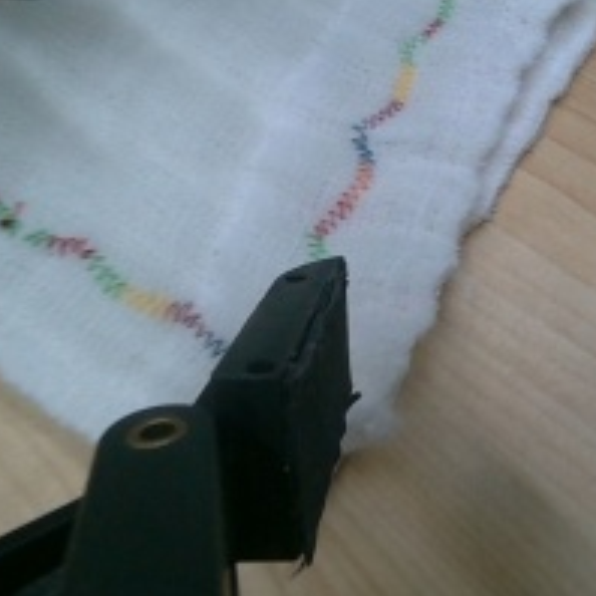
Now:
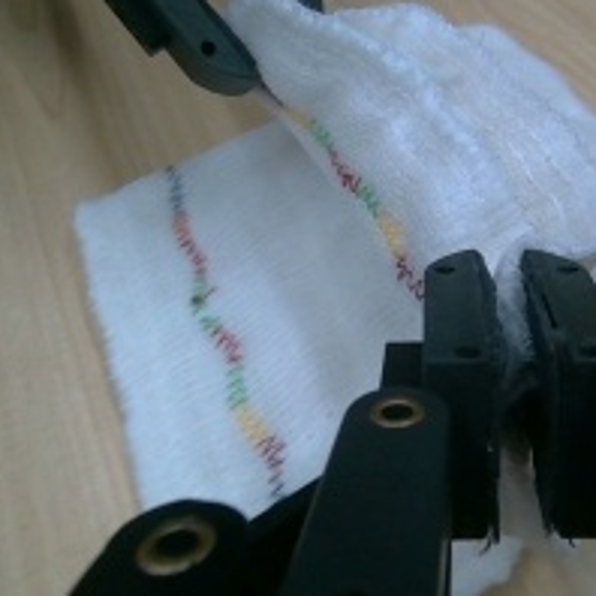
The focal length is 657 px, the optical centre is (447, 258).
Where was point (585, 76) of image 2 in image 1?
out of view
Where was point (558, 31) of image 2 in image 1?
out of view
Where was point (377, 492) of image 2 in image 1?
on the gripper
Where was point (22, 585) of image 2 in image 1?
out of view
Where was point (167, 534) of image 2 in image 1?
on the gripper
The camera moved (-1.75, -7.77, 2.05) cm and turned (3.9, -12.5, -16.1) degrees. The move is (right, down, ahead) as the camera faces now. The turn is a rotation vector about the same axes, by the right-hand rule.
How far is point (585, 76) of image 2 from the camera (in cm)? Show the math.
In image 1: out of view, so can't triangulate
Depth by eye: about 23.2 cm
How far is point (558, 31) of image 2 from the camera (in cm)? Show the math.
In image 1: out of view, so can't triangulate
Depth by eye: about 24.5 cm
